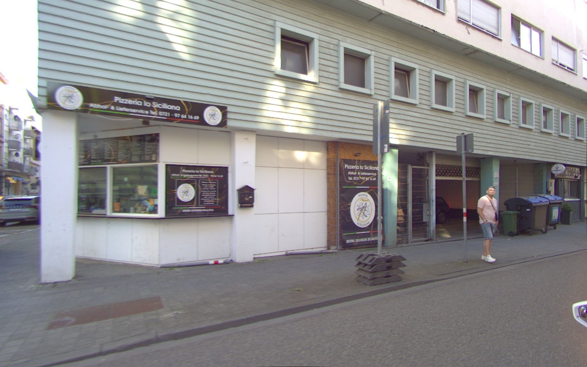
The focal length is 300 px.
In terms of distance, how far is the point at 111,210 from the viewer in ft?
22.8

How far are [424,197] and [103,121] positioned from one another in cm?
989

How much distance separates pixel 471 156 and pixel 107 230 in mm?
13020

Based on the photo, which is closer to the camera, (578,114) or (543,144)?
(543,144)

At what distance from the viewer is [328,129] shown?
791cm

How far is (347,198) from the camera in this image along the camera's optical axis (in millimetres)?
8652

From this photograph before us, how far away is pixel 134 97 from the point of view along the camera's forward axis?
5.66 meters

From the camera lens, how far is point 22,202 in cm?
1499

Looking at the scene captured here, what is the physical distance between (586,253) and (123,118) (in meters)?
11.4

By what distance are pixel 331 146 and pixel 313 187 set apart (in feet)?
4.04

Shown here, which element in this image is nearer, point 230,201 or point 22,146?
point 230,201

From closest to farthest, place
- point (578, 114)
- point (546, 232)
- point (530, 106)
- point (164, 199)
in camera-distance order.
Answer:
point (164, 199)
point (546, 232)
point (530, 106)
point (578, 114)

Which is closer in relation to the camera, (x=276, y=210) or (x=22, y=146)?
(x=276, y=210)

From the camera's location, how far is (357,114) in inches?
330

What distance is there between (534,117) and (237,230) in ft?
47.2

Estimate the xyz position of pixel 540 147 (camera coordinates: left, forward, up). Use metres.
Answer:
(-11.22, 13.80, 1.69)

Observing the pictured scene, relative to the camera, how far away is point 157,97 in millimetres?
5903

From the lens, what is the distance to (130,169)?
810 centimetres

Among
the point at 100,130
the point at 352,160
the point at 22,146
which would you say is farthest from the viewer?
the point at 22,146

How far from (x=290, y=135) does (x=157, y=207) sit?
3.68m

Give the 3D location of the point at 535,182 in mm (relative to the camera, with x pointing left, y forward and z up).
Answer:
(-11675, 14647, 151)

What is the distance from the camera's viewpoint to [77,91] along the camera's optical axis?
5.23m

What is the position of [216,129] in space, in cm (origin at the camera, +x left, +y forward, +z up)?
(185, 704, 127)
